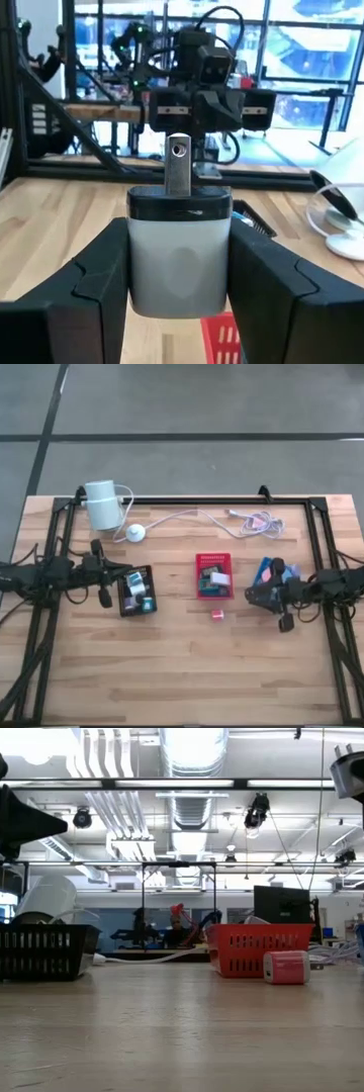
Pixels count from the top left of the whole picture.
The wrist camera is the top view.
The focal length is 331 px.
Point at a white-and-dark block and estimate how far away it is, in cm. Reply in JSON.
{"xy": [176, 248], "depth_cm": 9.4}
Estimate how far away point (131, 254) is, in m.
0.095
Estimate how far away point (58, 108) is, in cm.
67.2
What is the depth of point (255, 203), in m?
0.639
